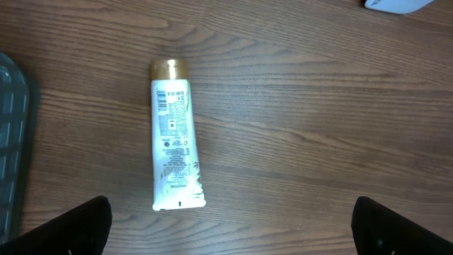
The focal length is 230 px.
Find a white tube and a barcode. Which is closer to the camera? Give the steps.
White tube: pixel (178, 188), depth ≈ 32.4 cm
Barcode: pixel (161, 93), depth ≈ 29.0 cm
Depths: 29.0 < 32.4
Answer: barcode
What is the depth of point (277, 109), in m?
0.356
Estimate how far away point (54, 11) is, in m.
0.299
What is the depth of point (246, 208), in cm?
36.4
